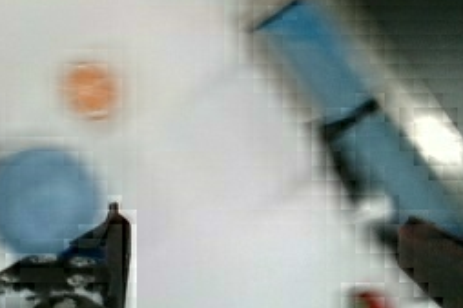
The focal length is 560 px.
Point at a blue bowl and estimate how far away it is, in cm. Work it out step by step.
Location: (42, 195)
Edges: (0, 232), (79, 165)
Size in the image = √((79 - 0)² + (232 - 165)²) = 104 px
True size ≈ 9.4 cm
Depth = focal length × true size / size in the image = 560 × 9.4 / 104 = 50.6 cm
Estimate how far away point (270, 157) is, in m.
0.52
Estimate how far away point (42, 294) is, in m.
0.11
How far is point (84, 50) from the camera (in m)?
0.52
